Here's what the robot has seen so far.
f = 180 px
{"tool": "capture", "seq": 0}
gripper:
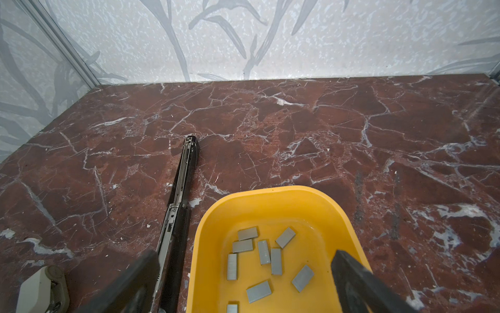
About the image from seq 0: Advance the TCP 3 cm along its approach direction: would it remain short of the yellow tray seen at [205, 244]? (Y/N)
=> Y.
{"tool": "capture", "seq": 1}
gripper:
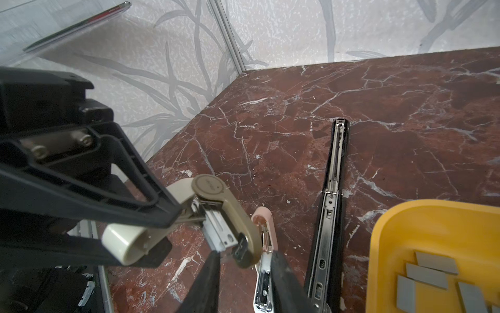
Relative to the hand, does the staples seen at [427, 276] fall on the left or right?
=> Going by the photo, right.
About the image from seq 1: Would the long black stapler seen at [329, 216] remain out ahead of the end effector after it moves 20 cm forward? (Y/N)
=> N.
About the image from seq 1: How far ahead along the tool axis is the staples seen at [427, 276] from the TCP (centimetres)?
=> The staples seen at [427, 276]: 3.7 cm.
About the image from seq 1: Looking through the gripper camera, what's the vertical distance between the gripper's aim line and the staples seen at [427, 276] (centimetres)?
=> I'd say 7.9 cm down.
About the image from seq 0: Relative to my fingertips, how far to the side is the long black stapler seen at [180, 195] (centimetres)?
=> It comes to 9.6 cm to the left.
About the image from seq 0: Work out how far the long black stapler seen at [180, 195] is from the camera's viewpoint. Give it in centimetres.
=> Around 27.5 cm.
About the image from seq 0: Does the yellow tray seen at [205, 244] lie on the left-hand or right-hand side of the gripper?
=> Left, as far as I can tell.
